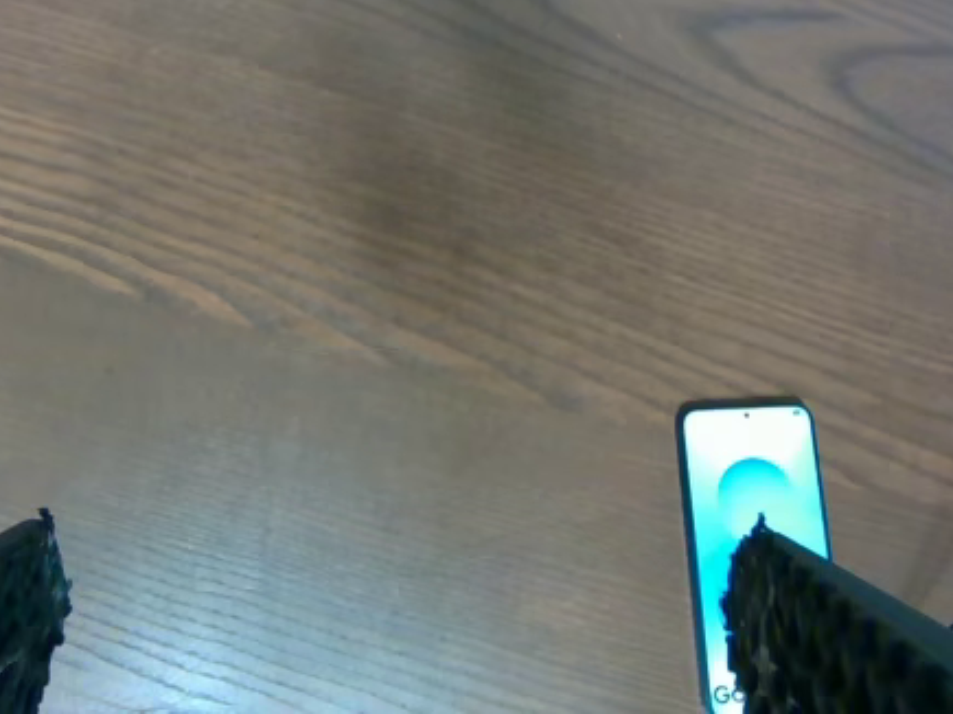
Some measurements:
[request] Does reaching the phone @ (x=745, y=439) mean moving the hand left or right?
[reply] right
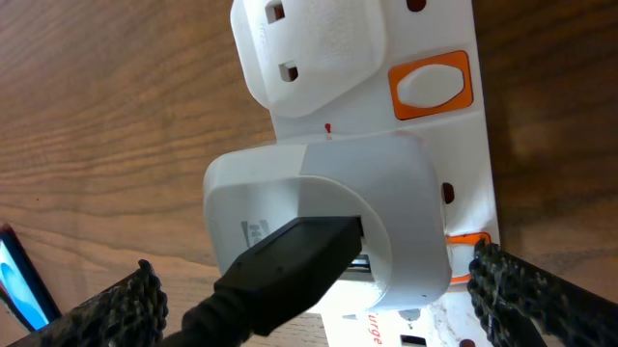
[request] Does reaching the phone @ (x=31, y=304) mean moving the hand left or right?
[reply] left
